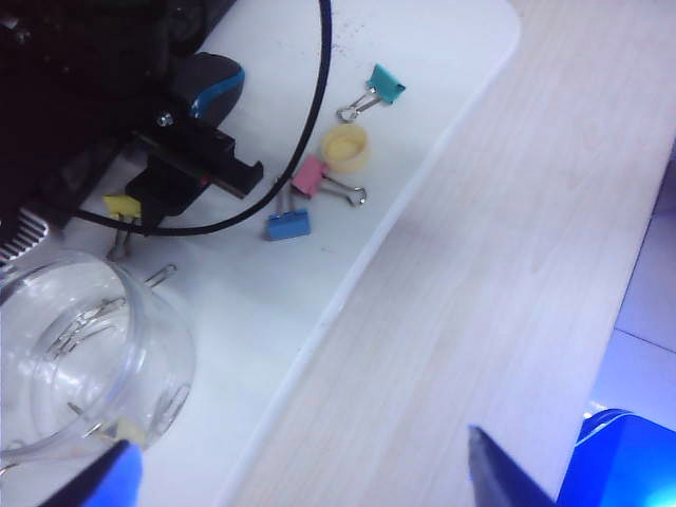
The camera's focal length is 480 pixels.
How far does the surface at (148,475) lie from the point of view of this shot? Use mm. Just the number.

251

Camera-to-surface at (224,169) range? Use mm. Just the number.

245

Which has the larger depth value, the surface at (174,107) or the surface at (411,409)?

surface at (411,409)

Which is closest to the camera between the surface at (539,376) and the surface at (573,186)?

surface at (539,376)

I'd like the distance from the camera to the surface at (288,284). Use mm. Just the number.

290

